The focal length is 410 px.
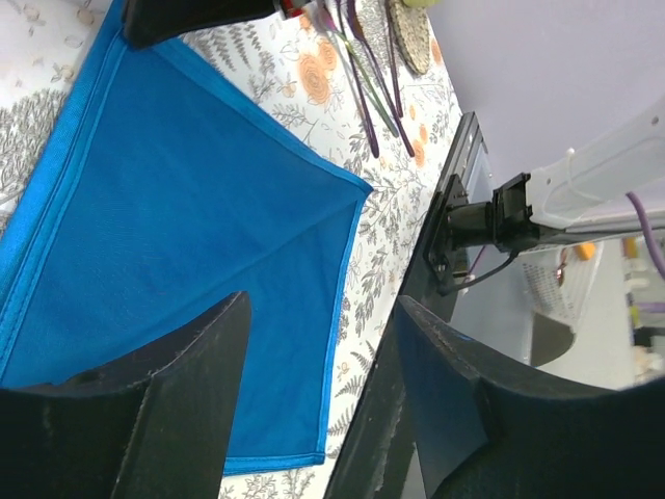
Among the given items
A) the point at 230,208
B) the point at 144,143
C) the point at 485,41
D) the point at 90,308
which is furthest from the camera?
the point at 485,41

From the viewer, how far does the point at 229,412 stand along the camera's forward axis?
0.387 feet

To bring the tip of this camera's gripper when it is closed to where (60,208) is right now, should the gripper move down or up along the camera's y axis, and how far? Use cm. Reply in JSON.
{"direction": "up", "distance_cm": 3.9}

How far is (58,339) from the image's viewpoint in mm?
183

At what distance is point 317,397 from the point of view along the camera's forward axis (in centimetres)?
32.2

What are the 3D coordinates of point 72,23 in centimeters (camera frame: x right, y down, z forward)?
(-13.0, -11.9, 20.8)

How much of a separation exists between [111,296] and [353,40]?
1.220 ft

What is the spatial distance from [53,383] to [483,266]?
0.663m

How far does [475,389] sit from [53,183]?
202 millimetres

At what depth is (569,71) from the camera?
64.8 centimetres

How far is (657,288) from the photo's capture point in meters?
2.573

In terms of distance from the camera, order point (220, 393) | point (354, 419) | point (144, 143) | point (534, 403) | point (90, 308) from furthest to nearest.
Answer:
1. point (354, 419)
2. point (144, 143)
3. point (90, 308)
4. point (220, 393)
5. point (534, 403)

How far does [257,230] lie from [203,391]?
0.202 meters

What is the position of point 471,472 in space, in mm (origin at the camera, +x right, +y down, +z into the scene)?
(26, 38, 70)

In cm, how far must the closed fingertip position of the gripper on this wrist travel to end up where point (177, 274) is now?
12.0

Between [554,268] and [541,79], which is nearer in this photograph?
[541,79]

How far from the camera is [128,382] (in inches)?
2.71

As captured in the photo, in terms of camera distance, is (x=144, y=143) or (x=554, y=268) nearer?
(x=144, y=143)

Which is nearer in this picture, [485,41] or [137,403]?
[137,403]

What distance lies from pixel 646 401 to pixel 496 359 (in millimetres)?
51

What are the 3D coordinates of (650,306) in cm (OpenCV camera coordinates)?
(209.4, 33.9, 257.9)

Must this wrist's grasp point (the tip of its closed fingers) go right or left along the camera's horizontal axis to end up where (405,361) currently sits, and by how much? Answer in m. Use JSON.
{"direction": "right", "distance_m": 0.026}

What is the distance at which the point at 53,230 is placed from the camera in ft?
0.615

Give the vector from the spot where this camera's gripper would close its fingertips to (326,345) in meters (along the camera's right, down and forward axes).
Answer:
(0.003, 0.059, 0.192)

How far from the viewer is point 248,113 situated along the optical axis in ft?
0.920

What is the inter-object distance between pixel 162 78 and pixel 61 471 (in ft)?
0.778

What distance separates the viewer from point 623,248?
2747 millimetres
